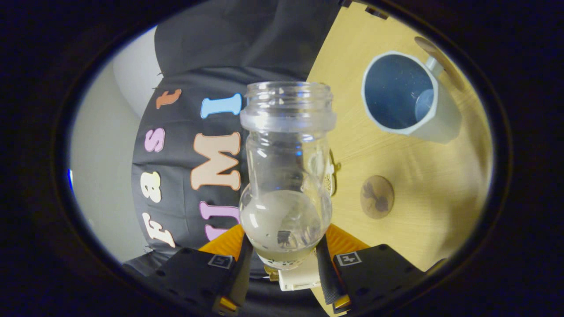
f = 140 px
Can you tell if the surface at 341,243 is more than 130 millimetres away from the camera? No.
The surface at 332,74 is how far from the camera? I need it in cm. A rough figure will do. 35 centimetres.
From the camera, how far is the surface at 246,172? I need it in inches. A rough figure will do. 28 inches.
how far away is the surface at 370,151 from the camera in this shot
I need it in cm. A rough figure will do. 24 centimetres.
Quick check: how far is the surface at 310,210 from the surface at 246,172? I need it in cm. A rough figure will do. 67 centimetres.
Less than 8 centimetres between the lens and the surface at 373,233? No.
